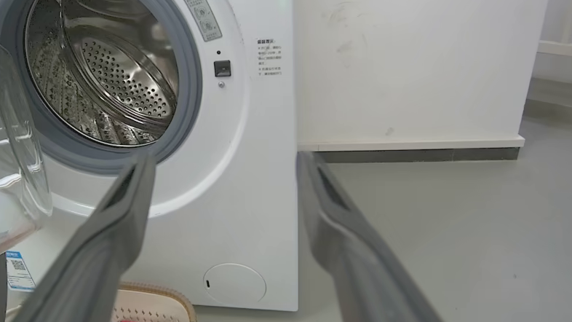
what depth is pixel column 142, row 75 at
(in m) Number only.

0.866

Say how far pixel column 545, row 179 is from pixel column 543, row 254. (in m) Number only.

0.339

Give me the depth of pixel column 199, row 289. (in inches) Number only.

26.4

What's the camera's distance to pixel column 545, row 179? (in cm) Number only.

112.7

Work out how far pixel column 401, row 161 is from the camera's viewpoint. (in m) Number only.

1.228

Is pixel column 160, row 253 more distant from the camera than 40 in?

no

